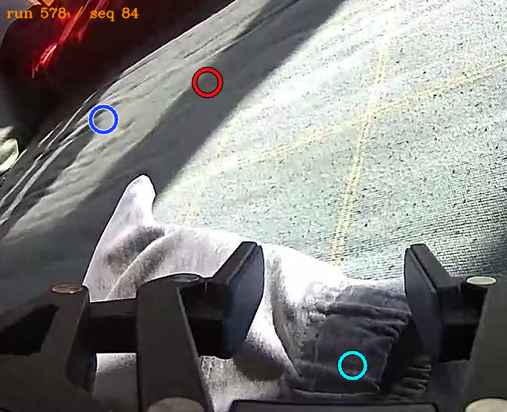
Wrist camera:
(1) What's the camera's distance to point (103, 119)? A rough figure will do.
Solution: 822 mm
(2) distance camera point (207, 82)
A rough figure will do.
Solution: 598 mm
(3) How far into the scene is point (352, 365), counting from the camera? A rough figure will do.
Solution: 151 mm
